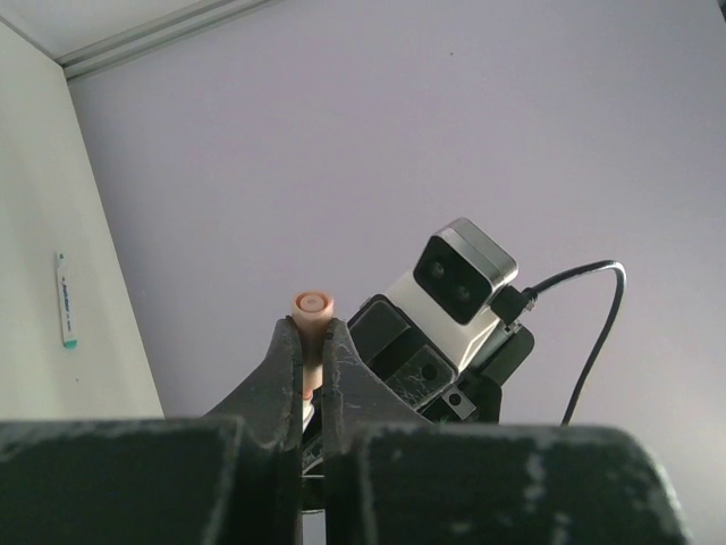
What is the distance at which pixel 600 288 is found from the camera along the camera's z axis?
0.73 meters

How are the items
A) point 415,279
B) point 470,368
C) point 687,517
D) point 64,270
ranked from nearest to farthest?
point 415,279 → point 470,368 → point 64,270 → point 687,517

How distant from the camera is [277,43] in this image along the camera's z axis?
746 mm

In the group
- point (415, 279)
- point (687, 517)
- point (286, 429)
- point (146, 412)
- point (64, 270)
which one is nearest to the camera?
point (286, 429)

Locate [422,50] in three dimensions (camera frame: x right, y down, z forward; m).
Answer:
(0.088, -0.336, 0.747)

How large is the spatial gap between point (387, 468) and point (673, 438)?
0.84 m

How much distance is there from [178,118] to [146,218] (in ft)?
0.54

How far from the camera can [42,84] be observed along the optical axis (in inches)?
24.26

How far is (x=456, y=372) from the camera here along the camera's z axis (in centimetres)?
24.8

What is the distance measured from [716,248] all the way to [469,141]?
38.1 centimetres

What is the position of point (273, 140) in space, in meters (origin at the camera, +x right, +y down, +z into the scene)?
(-0.138, -0.203, 0.739)

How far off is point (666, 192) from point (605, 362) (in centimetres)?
26.1

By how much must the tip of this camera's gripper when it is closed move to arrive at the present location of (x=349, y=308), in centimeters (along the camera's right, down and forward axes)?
(-0.7, 3.5, 57.9)

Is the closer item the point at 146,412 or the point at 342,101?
the point at 146,412

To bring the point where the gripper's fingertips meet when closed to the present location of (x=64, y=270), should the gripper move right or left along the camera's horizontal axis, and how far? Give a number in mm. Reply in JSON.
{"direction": "left", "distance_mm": 329}

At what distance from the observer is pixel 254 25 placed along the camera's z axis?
0.75m

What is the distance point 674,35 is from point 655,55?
0.128ft

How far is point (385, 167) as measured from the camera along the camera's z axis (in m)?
0.74

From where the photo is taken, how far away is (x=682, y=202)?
737mm

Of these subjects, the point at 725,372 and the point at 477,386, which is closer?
the point at 477,386

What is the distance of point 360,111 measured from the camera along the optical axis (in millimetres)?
742

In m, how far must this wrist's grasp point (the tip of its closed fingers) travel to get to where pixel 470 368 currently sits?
0.19

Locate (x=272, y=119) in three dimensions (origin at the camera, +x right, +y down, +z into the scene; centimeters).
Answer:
(-14.0, -23.5, 74.0)

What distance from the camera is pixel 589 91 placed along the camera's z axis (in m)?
0.74

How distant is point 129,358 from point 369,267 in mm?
356

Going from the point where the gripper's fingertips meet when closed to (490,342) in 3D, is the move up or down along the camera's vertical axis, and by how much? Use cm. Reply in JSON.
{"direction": "down", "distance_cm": 2.6}
